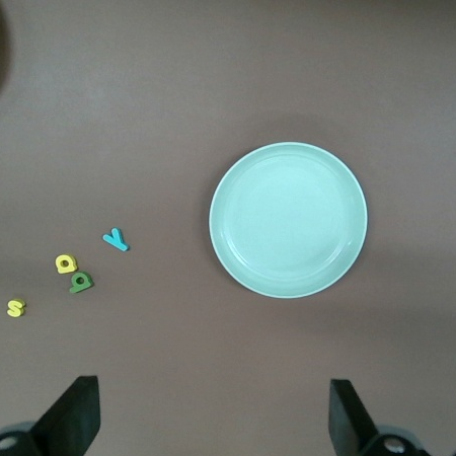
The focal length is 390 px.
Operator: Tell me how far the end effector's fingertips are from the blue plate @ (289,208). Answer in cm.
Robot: Looks like 36.9 cm.
